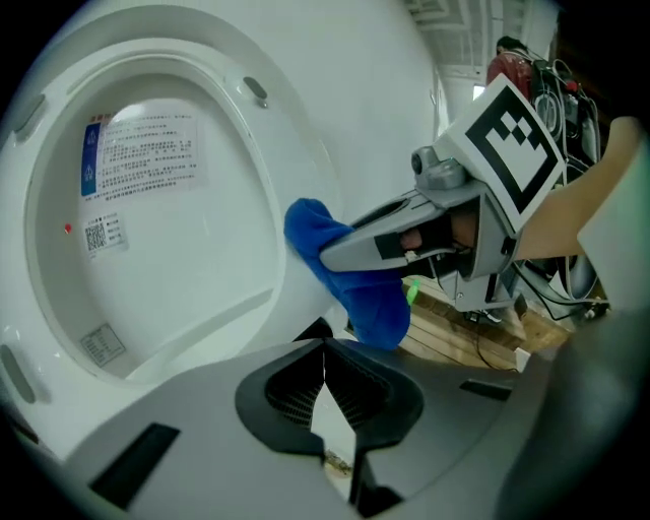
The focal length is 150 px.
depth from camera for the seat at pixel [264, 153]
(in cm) 13.3 centimetres
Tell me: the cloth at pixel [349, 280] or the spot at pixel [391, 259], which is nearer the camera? The spot at pixel [391, 259]
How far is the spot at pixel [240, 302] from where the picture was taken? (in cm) 19.4 centimetres
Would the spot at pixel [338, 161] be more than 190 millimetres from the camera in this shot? Yes
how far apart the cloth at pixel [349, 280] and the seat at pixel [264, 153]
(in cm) 15.2 centimetres
